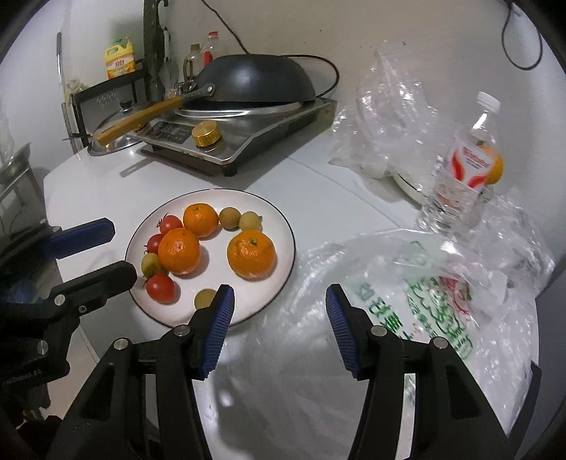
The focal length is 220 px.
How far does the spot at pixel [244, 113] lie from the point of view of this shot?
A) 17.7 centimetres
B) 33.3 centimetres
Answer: B)
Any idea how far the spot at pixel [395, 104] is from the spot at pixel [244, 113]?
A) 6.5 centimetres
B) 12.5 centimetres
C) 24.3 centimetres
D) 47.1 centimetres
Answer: C)
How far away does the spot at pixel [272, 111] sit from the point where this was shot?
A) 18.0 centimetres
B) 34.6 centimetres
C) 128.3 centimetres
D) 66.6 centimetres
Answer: B)
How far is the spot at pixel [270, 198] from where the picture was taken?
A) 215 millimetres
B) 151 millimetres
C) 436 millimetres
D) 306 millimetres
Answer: D)
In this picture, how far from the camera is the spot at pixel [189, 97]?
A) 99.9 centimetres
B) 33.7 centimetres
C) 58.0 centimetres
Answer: B)
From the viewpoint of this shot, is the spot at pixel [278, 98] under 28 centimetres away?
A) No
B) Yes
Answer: A)
